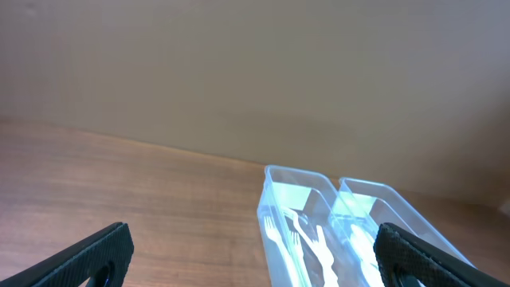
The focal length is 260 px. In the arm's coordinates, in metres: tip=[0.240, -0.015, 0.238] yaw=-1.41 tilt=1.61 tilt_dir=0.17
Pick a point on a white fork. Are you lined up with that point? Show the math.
White fork: at (272, 230)
Where the gripper would land, going straight down: below the picture
Error right in the picture ≈ 0.093 m
Error up in the picture ≈ 0.268 m
Picture right, in the arm's axes = (cos(yaw), sin(yaw)) = (cos(-1.41), sin(-1.41)) = (0.160, -0.987)
Picture up, in the arm's axes = (-sin(yaw), cos(yaw)) = (0.987, 0.160)
Move = error right × picture right + error up × picture up = 0.093 × (0.160, -0.987) + 0.268 × (0.987, 0.160) = (0.279, -0.049) m
Target = tip + move = (0.240, -0.015) + (0.279, -0.049) = (0.519, -0.064) m
Length of the move = √(0.279² + (-0.049)²) = 0.283 m
Lined up (within 0.02 m)? 0.283 ≥ 0.02, so no
